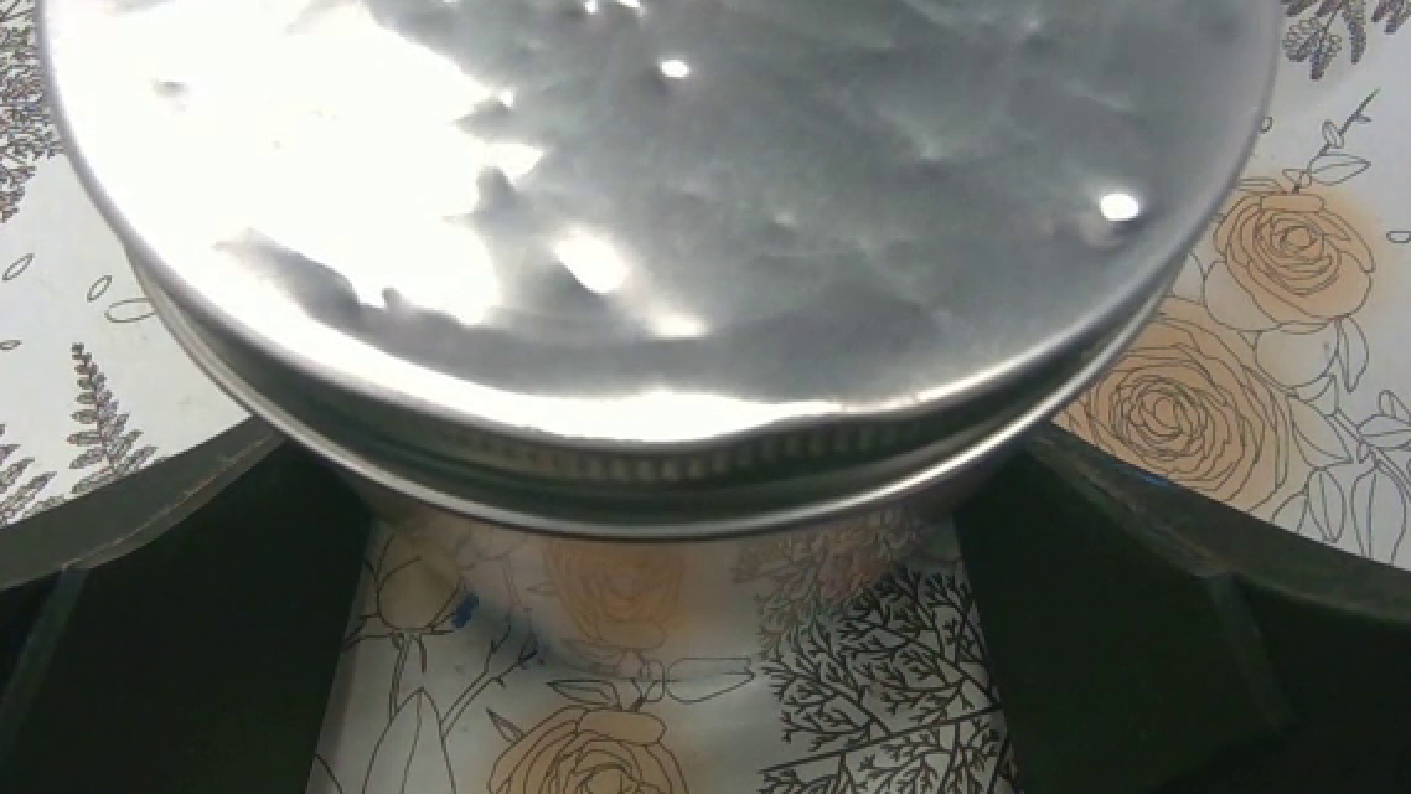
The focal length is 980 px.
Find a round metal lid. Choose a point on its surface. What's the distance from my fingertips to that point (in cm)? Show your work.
Where the fingertips would meet: pixel (663, 402), depth ≈ 14.9 cm
Round metal lid: pixel (583, 63), depth ≈ 6.0 cm
Ahead = object depth - fingertip depth = 6.0 - 14.9 = -8.9 cm
Right of the fingertips ≈ -0.4 cm
Down from the fingertips ≈ -3.2 cm
Total distance = √(ahead² + right² + down²) = √((-8.9)² + (-0.4)² + (-3.2)²) = 9.5 cm
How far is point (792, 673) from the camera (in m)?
0.133
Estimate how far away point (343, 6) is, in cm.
6.1
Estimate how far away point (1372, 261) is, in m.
0.162
